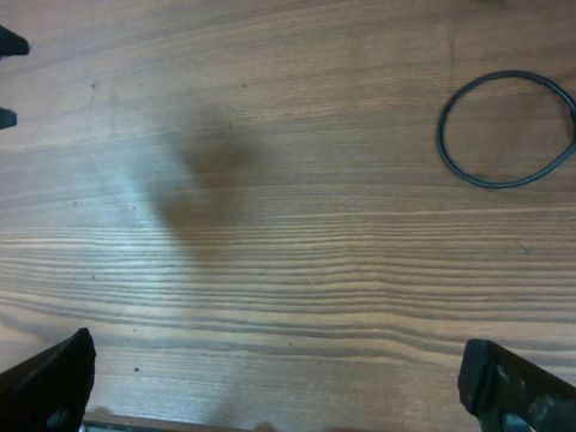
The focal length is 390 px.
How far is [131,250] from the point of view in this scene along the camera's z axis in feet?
1.58

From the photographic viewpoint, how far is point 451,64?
0.42 metres

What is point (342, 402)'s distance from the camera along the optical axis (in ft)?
1.24

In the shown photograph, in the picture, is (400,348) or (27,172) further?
(27,172)

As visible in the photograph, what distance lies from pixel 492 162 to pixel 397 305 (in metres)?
0.17

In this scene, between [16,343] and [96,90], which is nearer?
[16,343]

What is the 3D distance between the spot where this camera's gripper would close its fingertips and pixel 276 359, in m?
0.33

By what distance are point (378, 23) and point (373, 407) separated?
42.0 centimetres

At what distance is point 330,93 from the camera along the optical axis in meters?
0.46

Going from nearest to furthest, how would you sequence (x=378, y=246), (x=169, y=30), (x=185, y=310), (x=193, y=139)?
(x=378, y=246) → (x=185, y=310) → (x=193, y=139) → (x=169, y=30)

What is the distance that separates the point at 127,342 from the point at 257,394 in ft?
0.56

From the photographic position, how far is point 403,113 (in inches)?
16.77

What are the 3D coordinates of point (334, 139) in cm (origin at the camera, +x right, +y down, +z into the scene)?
(5.2, -8.6, 44.1)

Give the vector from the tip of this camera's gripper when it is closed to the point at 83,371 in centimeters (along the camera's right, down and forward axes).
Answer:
(-4.6, 0.2, -0.5)

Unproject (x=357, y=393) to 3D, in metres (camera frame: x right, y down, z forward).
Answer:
(0.067, 0.171, 0.377)

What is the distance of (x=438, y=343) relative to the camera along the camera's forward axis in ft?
1.21

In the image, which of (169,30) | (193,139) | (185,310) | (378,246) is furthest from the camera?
(169,30)

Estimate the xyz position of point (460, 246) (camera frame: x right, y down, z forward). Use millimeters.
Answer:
(168, 30, 381)

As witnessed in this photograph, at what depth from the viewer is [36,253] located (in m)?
0.52

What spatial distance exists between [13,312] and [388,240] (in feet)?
1.61

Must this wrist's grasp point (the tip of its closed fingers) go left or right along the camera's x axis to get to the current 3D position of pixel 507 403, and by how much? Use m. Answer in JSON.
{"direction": "right", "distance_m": 0.047}

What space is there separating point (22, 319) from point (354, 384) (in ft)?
1.42

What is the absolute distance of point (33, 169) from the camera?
55.6 centimetres

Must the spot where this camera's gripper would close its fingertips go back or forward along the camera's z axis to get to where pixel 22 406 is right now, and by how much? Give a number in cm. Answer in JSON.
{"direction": "back", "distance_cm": 2.6}

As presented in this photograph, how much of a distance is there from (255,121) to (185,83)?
0.12m

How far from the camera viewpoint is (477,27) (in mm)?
425

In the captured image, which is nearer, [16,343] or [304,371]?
[304,371]
